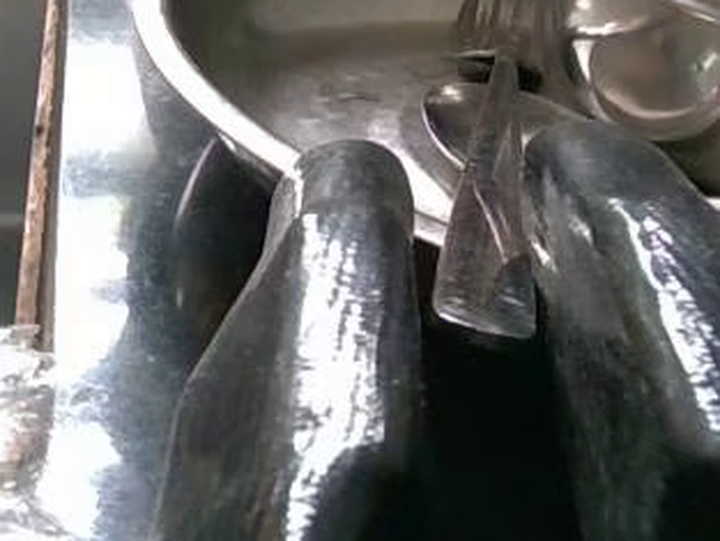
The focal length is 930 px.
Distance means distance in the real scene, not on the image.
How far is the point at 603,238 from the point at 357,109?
14.2 cm

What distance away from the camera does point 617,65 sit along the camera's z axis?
181 millimetres

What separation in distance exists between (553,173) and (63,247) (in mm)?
84

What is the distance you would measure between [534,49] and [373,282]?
0.174m

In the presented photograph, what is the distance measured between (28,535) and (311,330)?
4.3cm

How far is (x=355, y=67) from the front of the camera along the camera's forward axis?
0.230 metres

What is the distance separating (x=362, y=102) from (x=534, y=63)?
0.045 meters

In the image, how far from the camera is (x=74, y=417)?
0.343 ft

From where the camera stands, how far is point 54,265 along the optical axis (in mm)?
138

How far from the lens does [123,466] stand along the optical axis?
99 mm

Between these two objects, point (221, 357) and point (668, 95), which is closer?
point (221, 357)

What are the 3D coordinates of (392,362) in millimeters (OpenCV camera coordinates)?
(2, 6, 63)

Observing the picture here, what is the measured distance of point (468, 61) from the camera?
0.771 feet

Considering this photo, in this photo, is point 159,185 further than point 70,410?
Yes

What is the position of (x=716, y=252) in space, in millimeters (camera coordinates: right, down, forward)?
(26, -1, 69)

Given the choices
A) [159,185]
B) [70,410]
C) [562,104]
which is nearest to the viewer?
[70,410]

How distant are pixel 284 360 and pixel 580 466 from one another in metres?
0.025

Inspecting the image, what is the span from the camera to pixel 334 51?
0.234 meters

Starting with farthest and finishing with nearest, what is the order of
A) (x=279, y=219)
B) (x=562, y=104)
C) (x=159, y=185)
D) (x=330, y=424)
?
(x=562, y=104)
(x=159, y=185)
(x=279, y=219)
(x=330, y=424)

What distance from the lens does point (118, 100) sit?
0.184 metres

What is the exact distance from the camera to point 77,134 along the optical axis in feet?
0.564

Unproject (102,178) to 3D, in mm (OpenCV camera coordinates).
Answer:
(-45, -16, 159)

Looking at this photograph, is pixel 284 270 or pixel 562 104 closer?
pixel 284 270
